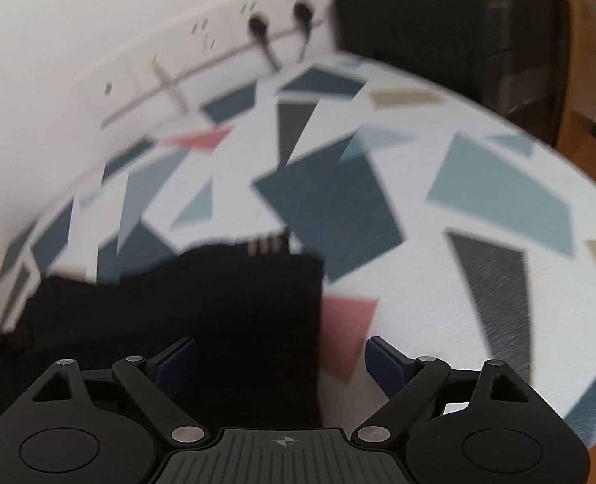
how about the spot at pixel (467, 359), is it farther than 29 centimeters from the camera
no
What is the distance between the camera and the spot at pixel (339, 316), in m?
0.18 meters
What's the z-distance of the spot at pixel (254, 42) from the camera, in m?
0.46 meters
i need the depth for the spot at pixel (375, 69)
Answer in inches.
16 inches
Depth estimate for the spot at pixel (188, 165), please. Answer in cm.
35 centimeters
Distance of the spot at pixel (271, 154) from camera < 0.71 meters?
yes
